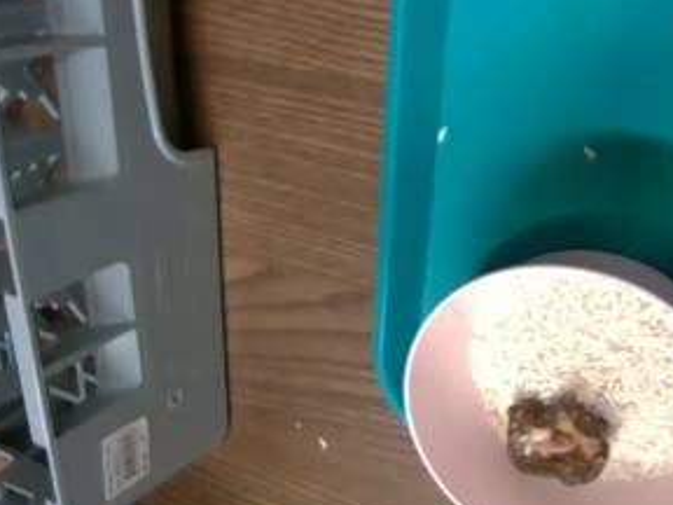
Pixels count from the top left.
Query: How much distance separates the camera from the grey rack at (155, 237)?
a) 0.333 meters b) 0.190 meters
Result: a) 0.333 meters
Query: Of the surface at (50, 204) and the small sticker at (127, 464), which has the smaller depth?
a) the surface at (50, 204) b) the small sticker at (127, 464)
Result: a) the surface at (50, 204)
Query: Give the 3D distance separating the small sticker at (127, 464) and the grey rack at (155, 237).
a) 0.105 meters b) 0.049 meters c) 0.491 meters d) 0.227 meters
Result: a) 0.105 meters
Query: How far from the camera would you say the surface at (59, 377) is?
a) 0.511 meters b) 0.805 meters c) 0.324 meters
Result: c) 0.324 meters
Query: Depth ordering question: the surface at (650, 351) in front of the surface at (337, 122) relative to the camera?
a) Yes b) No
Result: a) Yes
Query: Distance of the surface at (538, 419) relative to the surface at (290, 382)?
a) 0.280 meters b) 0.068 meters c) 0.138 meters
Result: c) 0.138 meters
